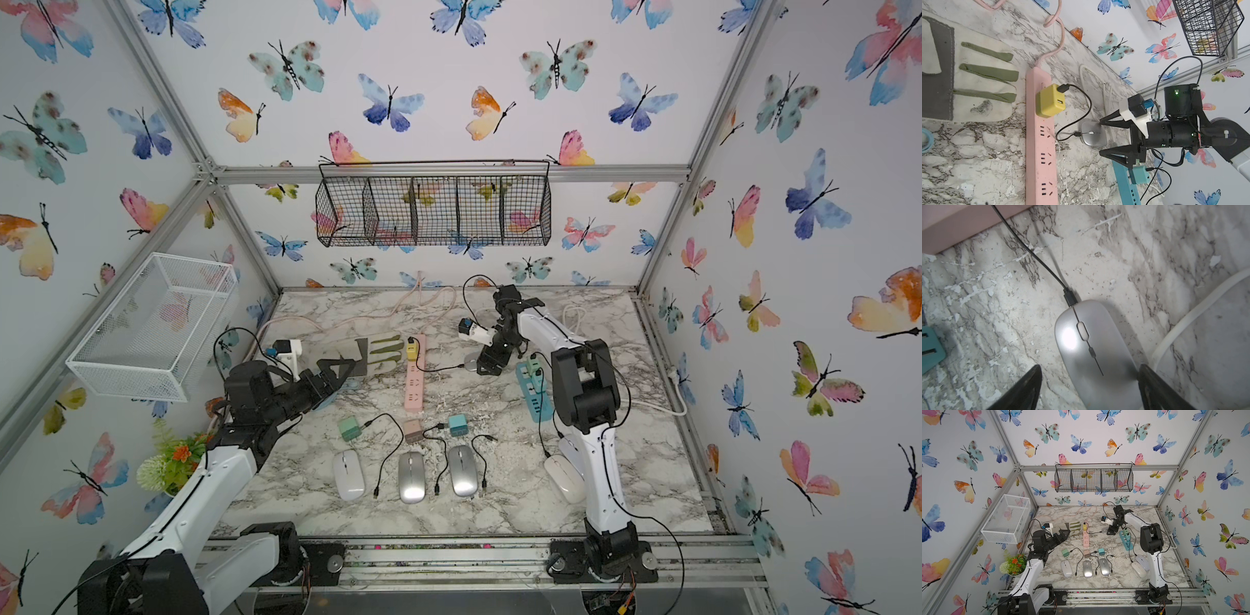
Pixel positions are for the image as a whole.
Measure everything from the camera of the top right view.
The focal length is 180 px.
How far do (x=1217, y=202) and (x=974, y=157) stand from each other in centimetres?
85.2

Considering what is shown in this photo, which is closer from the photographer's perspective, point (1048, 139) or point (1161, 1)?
point (1048, 139)

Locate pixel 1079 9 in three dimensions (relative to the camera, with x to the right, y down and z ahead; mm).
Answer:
(-21, -244, 531)

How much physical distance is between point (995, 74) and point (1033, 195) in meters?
0.18

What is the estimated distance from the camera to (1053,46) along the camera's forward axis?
0.46 metres

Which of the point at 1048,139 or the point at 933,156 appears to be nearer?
the point at 933,156

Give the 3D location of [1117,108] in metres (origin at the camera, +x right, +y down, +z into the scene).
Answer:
(0.110, 0.020, 0.666)

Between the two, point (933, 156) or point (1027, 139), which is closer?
point (933, 156)

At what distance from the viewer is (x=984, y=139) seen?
0.25m

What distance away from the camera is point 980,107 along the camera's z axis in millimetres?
246

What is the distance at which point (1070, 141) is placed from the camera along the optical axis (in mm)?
399

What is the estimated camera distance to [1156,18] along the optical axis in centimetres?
60.6

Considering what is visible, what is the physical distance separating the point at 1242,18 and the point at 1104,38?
362 mm

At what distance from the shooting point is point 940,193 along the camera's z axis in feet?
0.62

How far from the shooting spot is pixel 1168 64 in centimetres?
82.9

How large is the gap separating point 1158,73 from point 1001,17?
0.73 meters

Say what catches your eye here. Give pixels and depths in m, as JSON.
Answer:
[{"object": "loop handle", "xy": [930, 140], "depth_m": 0.190}]

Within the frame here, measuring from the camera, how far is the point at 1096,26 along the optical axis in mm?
592
